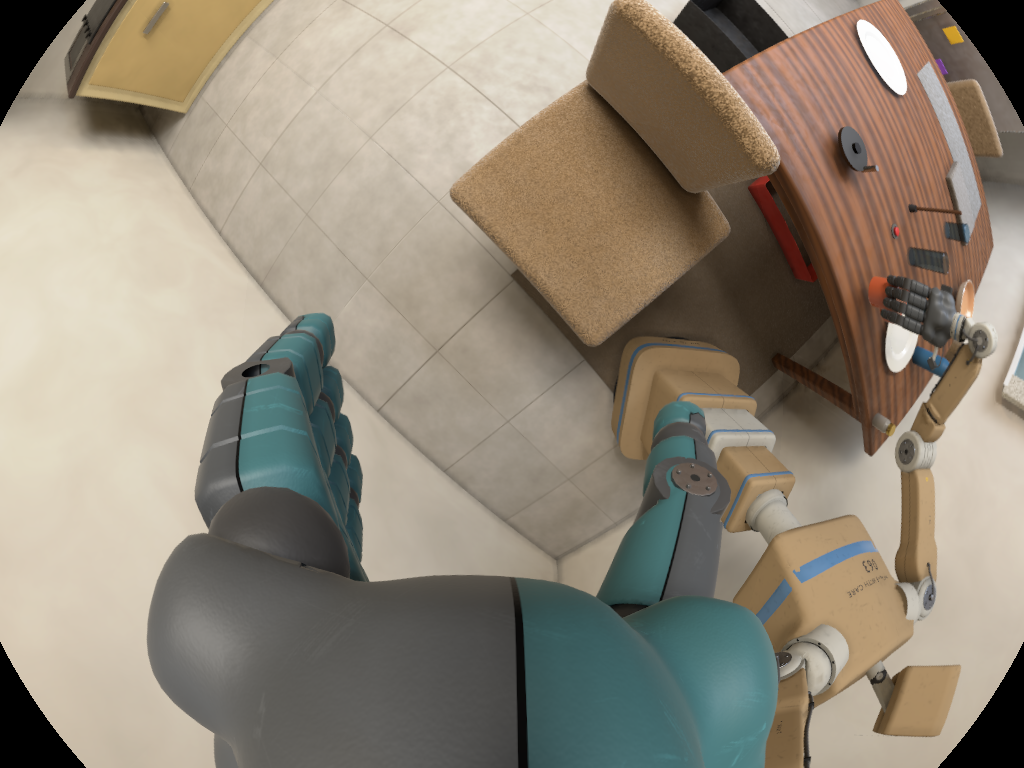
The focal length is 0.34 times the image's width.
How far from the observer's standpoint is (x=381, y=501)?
1239 mm

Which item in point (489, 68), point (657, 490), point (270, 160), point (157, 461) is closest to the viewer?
point (657, 490)

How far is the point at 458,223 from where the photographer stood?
1.26 meters

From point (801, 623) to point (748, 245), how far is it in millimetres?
1468

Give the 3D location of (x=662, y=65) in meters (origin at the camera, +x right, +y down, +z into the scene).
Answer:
(0.268, -0.567, 0.386)

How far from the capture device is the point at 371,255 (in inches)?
51.84

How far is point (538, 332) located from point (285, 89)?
178.1cm

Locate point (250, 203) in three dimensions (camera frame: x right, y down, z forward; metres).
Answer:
(-1.300, -0.897, 1.204)

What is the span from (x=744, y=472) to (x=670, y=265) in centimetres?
58.5

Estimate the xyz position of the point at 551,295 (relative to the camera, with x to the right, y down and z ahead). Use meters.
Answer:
(0.103, -0.232, 0.881)

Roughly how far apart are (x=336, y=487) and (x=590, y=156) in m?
0.91

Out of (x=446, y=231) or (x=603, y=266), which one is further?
(x=446, y=231)

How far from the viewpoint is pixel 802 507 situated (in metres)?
1.01

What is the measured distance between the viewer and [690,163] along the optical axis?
1.963ft

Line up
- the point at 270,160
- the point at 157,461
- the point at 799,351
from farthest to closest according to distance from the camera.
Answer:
the point at 799,351 → the point at 270,160 → the point at 157,461

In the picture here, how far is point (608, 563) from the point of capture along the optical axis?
1.64 metres

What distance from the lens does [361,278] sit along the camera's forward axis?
53.31 inches

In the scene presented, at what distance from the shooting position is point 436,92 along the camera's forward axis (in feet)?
3.43

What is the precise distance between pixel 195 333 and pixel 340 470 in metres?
1.36

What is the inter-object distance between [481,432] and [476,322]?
0.52 meters

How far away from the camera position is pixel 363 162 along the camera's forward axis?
1.16m

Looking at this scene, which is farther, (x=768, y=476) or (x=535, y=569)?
(x=535, y=569)
